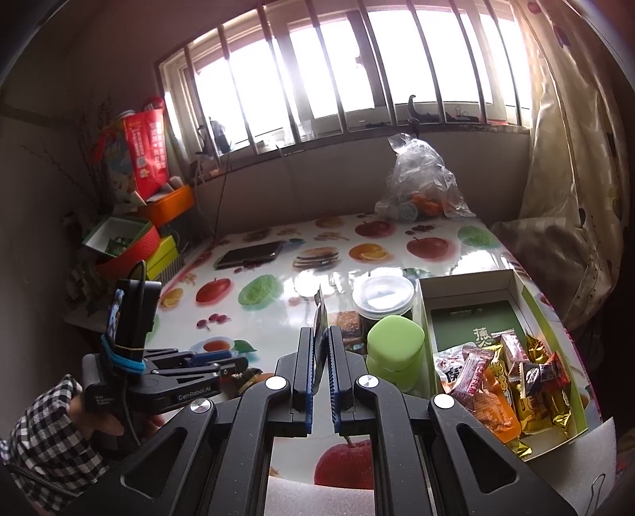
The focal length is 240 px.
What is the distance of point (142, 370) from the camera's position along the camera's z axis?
0.139m

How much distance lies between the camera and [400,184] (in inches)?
19.64

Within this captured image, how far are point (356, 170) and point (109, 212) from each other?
2.681ft

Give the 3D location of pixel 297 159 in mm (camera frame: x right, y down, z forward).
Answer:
(-53, -317, 651)

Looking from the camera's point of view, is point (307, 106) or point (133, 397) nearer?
point (133, 397)

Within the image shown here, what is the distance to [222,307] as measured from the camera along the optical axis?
16.50 inches

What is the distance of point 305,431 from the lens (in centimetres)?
6.3

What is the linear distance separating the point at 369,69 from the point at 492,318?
0.736 metres

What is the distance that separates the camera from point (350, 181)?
646mm

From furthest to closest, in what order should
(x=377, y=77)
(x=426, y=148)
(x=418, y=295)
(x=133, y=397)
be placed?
(x=377, y=77) → (x=426, y=148) → (x=418, y=295) → (x=133, y=397)

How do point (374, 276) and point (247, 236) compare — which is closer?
point (374, 276)

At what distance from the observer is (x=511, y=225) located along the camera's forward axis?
20.65 inches

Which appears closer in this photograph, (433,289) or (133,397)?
(133,397)

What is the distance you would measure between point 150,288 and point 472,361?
272 millimetres

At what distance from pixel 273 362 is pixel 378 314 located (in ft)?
0.479

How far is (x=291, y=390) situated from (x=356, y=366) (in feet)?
0.092

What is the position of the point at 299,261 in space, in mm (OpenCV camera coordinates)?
(-35, -18, 498)

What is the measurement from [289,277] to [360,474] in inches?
13.94

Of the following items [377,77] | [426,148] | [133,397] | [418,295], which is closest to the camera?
[133,397]

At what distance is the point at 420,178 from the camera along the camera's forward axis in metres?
0.468

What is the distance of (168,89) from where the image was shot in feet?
1.923

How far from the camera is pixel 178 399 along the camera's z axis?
0.144 metres

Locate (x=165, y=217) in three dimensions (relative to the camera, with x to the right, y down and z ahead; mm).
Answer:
(-450, -158, 616)
